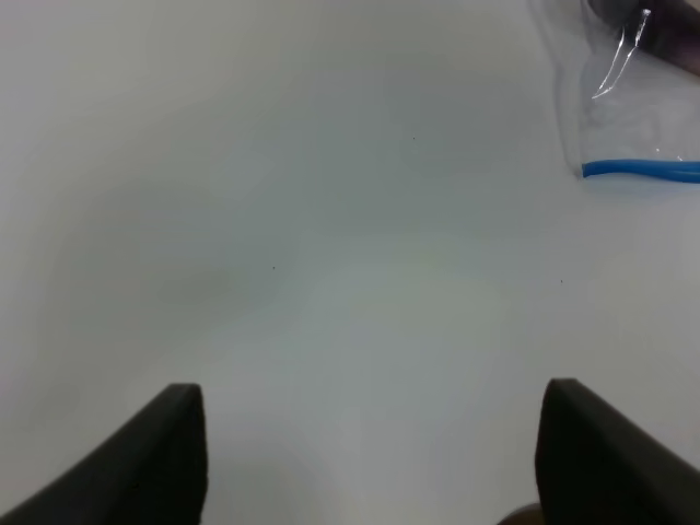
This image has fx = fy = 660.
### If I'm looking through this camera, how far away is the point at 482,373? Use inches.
15.6 in from the camera.

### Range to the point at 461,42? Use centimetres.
54.3 cm or so.

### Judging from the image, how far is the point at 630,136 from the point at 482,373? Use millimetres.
Around 236 mm.

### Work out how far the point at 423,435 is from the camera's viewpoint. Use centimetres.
I'd say 37.4 cm.

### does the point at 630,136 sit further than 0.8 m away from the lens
no

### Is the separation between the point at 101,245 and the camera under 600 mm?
yes

